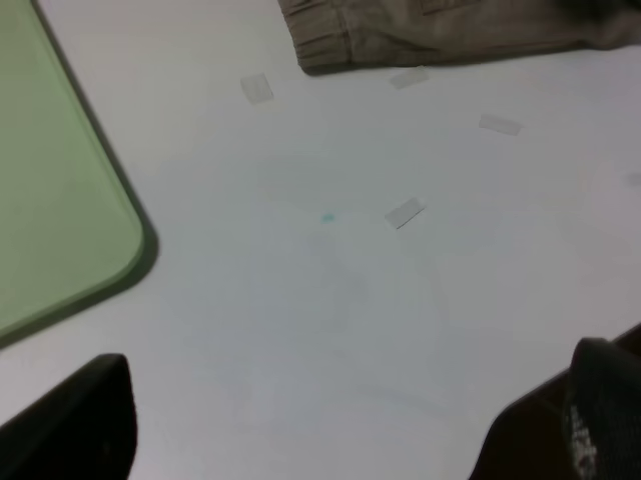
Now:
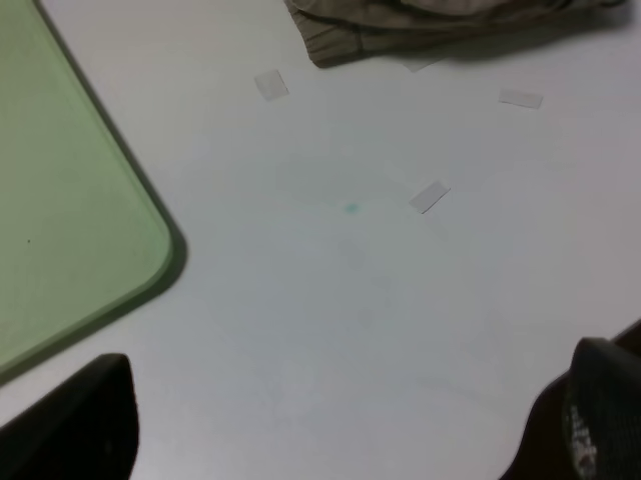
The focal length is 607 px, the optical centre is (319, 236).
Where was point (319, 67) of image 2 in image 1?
[308, 74]
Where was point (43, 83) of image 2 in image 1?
[25, 65]
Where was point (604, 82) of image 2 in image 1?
[582, 115]
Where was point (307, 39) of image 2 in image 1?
[299, 45]
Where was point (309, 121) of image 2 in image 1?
[293, 127]
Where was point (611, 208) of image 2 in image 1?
[579, 238]
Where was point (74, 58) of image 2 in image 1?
[59, 42]
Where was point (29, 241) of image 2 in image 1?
out of view
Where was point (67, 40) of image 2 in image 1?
[53, 23]
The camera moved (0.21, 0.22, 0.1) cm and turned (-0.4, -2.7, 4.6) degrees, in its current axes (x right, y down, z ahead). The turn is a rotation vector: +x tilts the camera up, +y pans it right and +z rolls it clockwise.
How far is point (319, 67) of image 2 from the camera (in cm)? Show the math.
Same point in image 1: (308, 74)
Lens distortion: small
With the camera's turn undone = (308, 74) rotated by (0.4, 2.7, -4.6) degrees = (323, 70)
Parallax in x = 323 − 319 = 4 px, too small to triangulate
Depth ≈ 48.3 cm
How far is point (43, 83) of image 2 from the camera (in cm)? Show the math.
Same point in image 1: (25, 65)
Lens distortion: small
With the camera's turn undone = (25, 65) rotated by (0.4, 2.7, -4.6) degrees = (46, 87)
Parallax in y = 87 − 83 = 4 px, too small to triangulate
Depth ≈ 49.7 cm
